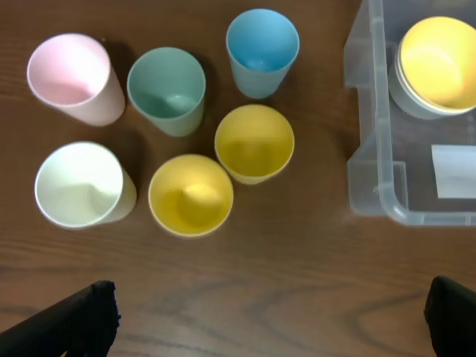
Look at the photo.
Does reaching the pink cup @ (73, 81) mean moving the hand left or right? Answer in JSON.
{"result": "left"}
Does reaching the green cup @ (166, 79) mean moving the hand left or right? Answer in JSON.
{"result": "left"}
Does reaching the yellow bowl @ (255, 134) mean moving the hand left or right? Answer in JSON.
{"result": "left"}
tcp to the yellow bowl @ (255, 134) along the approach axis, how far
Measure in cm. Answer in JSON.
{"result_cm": 28.8}
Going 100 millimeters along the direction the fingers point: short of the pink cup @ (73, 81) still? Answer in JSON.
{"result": true}
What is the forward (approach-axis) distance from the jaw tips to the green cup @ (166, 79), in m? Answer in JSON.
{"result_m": 0.307}
